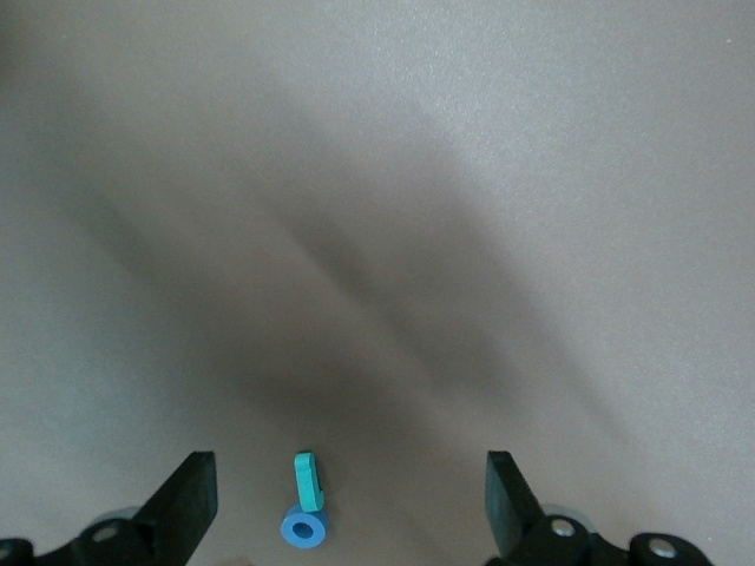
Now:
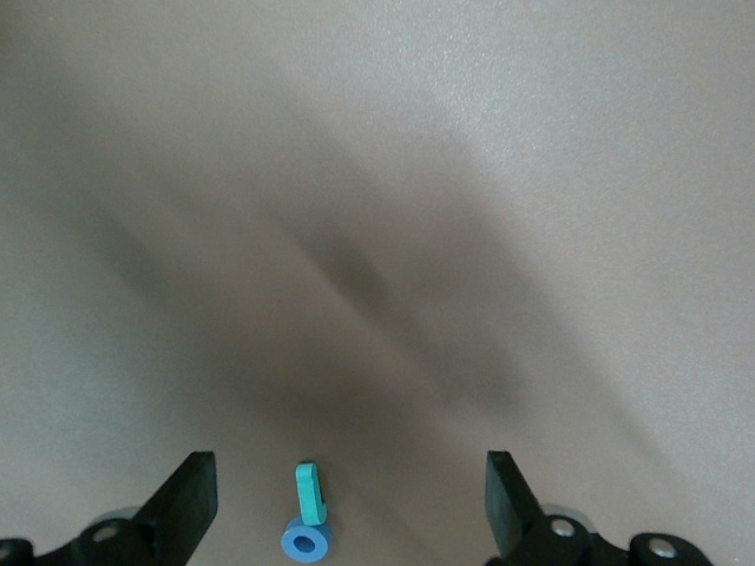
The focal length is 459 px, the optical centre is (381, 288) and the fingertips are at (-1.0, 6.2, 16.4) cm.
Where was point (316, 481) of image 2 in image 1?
[313, 469]
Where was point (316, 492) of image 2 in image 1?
[314, 480]
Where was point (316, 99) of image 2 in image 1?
[312, 110]
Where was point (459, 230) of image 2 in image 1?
[446, 231]
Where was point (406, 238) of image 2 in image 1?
[397, 239]
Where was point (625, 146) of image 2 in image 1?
[598, 153]
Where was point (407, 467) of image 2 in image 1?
[401, 456]
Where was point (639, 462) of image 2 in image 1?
[617, 447]
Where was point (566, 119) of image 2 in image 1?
[543, 128]
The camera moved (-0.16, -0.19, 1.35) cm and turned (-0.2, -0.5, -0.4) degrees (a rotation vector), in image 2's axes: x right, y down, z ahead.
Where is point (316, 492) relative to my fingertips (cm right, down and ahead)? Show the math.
In image 1: (314, 480)
Lens distortion: small
With the camera's turn undone = (314, 480) rotated by (0.2, 0.5, 0.4) degrees = (317, 477)
Shift in y = 477 - 492 = -15 px
Pixels from centre = 477 - 288 = 189 px
Depth = (focal length * move down - pixels from centre * move ahead) / shift = (459 * (-0.19) - 189 * 1.35) / (-15) = (-87.21 - 255.15) / (-15) = -342.36 / (-15) = 22.8 cm
Right of the camera = (x - centre x) * depth / focal length = (316 - 381) * 22.8 / 459 = -3.2 cm
Down from the camera = (y - centre y) * depth / focal length = (492 - 288) * 22.8 / 459 = 10.1 cm
Offset = (right, down, depth) - fingertips = (-3.2, 10.1, 22.8) - (-1.0, 6.2, 16.4) = (-2.2, 3.9, 6.4) cm
Between the fingers? no
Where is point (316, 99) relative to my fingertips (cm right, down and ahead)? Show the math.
In image 1: (312, 110)
Lens distortion: small
With the camera's turn undone = (312, 110) rotated by (0.2, 0.5, 0.4) degrees = (317, 108)
Shift in y = 108 - 99 = 9 px, too small to triangulate
Depth by eye: about 17.8 cm
Right of the camera = (x - centre x) * depth / focal length = (316 - 381) * 17.8 / 459 = -2.5 cm
Down from the camera = (y - centre y) * depth / focal length = (99 - 288) * 17.8 / 459 = -7.3 cm
Offset = (right, down, depth) - fingertips = (-2.5, -7.3, 17.8) - (-1.0, 6.2, 16.4) = (-1.5, -13.5, 1.4) cm
Between the fingers? no
